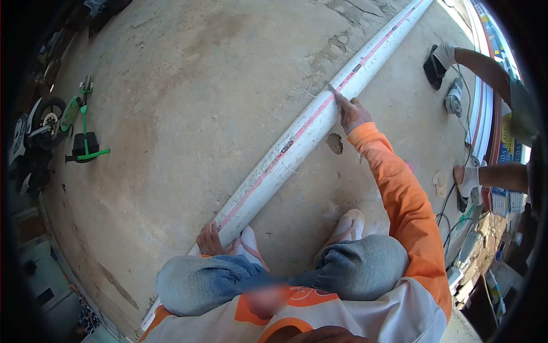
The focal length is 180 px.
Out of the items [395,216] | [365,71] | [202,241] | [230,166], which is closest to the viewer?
[395,216]

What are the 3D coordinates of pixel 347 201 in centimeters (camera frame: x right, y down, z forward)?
(22.6, 7.9, 52.3)

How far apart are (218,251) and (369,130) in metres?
0.52

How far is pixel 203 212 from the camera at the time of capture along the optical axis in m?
0.57

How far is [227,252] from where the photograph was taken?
19.76 inches

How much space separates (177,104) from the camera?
522 millimetres

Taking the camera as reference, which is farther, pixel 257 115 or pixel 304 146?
pixel 257 115

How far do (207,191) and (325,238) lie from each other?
0.42m

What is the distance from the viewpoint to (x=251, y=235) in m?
0.54

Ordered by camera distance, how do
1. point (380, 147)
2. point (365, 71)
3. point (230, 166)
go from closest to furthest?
point (380, 147), point (365, 71), point (230, 166)

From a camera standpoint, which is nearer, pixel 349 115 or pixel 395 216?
pixel 395 216

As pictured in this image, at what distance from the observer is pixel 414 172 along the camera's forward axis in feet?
1.58

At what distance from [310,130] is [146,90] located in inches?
27.31

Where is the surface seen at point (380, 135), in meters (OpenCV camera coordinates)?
(0.231, -0.091, 0.332)

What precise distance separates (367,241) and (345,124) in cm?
26.0

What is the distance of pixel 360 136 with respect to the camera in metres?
0.35

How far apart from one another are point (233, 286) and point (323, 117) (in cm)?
42.0

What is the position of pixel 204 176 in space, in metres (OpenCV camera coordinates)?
(-0.239, -0.001, 0.549)

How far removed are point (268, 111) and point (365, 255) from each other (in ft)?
1.51

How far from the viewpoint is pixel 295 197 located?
1.740 ft

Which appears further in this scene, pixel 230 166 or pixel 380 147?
pixel 230 166

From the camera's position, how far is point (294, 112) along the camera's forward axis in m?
0.51

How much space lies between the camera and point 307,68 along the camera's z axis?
48.6 cm
